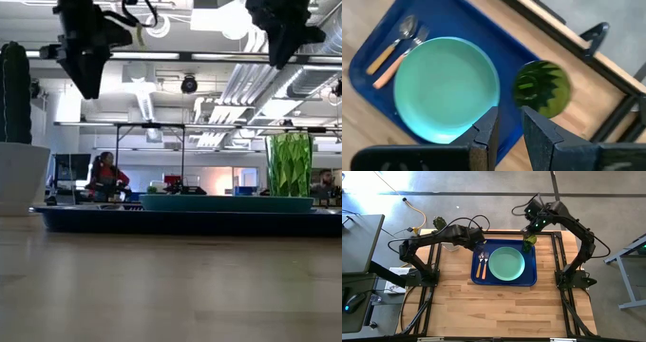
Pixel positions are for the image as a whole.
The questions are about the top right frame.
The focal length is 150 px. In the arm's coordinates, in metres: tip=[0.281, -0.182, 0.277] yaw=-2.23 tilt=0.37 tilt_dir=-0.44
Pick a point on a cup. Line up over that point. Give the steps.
Cup: pixel (542, 88)
Spot straight below the gripper: (510, 93)
Offset right in the picture ≈ 0.049 m
Offset up in the picture ≈ 0.015 m
Picture right, in the arm's axes = (cos(yaw), sin(yaw)) = (cos(-2.23), sin(-2.23)) = (-0.612, -0.790)
Picture up, in the arm's axes = (-sin(yaw), cos(yaw)) = (0.790, -0.612)
Move = offset right · picture right + offset up · picture up = 0.049 · (-0.612, -0.790) + 0.015 · (0.790, -0.612) = (-0.018, -0.048) m
Target = tip + move = (0.281, -0.182) + (-0.018, -0.048) = (0.263, -0.230) m
Distance to move = √((-0.018)² + (-0.048)²) = 0.051 m
Lined up before moving (within 0.02 m)? 0.051 ≥ 0.02, so no
